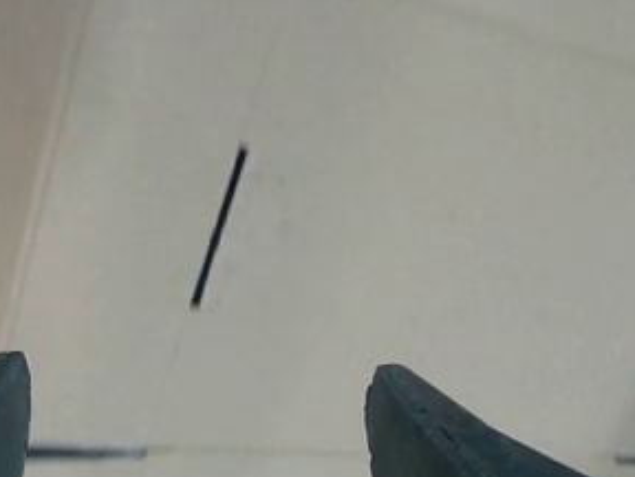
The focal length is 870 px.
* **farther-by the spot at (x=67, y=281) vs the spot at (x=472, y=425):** 16 cm
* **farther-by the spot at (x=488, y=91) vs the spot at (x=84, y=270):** 6 cm
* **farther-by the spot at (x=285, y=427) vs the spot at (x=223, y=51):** 6 cm
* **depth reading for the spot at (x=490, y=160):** 35 cm
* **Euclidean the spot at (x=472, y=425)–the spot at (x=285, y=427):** 24 cm
